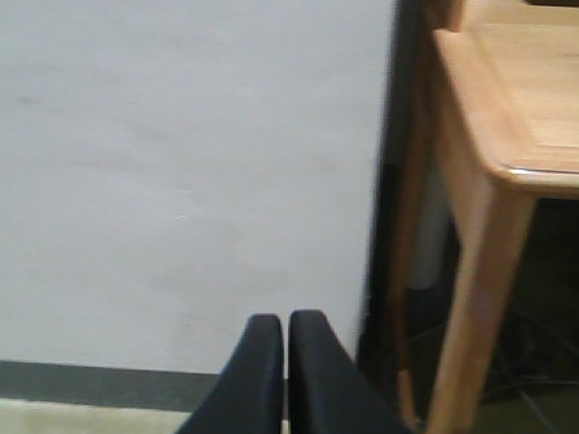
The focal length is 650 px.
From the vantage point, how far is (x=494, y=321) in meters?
0.646

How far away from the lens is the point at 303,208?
36.09 inches

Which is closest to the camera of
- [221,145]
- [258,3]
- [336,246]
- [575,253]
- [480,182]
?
[480,182]

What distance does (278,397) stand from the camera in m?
0.091

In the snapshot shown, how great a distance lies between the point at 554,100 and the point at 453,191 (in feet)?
0.427

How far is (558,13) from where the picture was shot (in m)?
0.816

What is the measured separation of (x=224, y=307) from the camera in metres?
1.042

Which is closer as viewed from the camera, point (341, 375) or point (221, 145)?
point (341, 375)

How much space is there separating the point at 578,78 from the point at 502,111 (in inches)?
4.81

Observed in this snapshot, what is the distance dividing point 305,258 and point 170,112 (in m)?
0.297

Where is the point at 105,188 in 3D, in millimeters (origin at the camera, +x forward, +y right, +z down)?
(917, -259, -40)

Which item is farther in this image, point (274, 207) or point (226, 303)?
point (226, 303)

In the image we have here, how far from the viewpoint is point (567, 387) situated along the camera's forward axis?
1.304 m

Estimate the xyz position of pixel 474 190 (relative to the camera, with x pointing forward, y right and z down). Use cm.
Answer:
(58.7, 16.6, -2.4)

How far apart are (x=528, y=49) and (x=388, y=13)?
0.523 feet

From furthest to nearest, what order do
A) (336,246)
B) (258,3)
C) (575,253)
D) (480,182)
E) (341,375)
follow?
(575,253)
(336,246)
(258,3)
(480,182)
(341,375)

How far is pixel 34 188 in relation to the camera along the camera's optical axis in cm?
92.6

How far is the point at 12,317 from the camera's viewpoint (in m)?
1.090

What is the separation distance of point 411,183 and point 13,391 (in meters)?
0.800

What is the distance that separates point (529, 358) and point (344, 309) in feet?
1.757

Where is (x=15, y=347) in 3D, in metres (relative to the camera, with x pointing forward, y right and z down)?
(1.134, -0.472, 0.225)

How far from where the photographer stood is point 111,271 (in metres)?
1.011

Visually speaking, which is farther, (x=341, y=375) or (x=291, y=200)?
(x=291, y=200)
